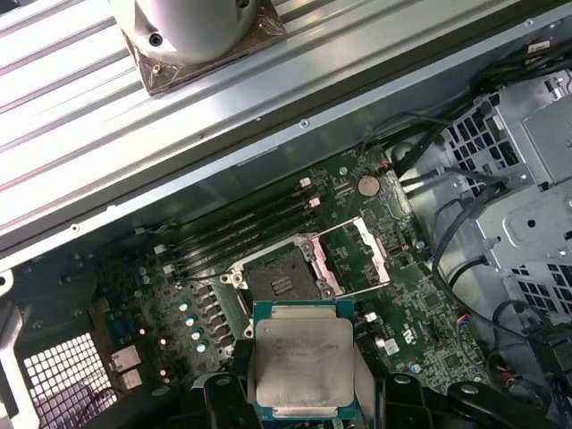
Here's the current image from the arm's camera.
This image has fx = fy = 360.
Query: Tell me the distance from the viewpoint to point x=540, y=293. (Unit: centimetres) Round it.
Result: From where the picture was taken, point x=540, y=293 is about 31 centimeters away.
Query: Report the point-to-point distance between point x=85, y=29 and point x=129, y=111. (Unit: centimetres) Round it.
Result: The 3D distance between point x=85, y=29 and point x=129, y=111 comes to 11 centimeters.
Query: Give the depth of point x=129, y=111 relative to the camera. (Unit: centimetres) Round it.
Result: Point x=129, y=111 is at a depth of 38 centimeters.
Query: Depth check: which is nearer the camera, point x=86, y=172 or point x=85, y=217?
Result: Looking at point x=86, y=172 and point x=85, y=217, the camera sits closer to point x=85, y=217.
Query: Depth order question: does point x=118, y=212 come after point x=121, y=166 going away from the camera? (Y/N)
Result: N
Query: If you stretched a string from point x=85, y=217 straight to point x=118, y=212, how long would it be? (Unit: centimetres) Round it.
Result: Between point x=85, y=217 and point x=118, y=212, the distance is 2 centimeters.
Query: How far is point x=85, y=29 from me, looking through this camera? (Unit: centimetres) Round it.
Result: Looking through the camera, point x=85, y=29 is about 38 centimeters away.
